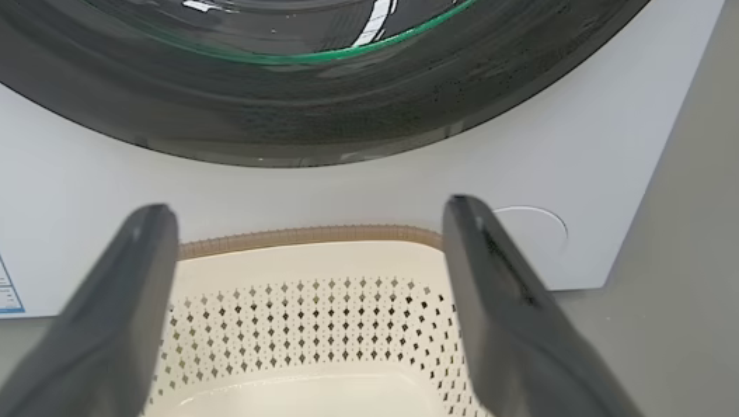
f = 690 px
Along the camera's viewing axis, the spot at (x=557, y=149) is 49.9 cm out.
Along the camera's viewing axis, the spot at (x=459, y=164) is 49.7 cm out.
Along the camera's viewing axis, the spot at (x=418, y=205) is 52.2 cm out.
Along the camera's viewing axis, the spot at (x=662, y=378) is 59.1 cm out.
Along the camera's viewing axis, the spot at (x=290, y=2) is 38.8 cm out.
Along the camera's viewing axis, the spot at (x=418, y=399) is 55.0 cm out.
